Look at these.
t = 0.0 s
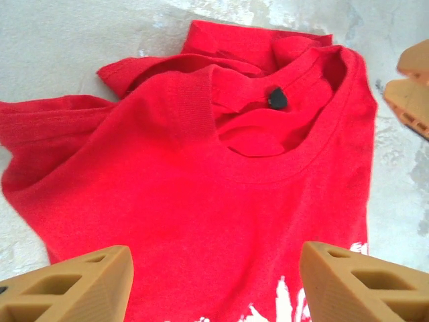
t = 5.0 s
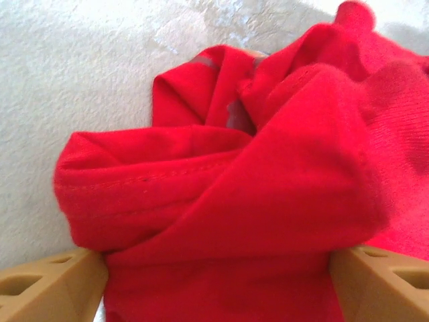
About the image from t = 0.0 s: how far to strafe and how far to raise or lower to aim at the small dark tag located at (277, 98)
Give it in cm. 4.9 centimeters right, 2.5 centimeters up
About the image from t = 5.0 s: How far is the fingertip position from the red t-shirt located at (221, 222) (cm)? 2.9 centimeters
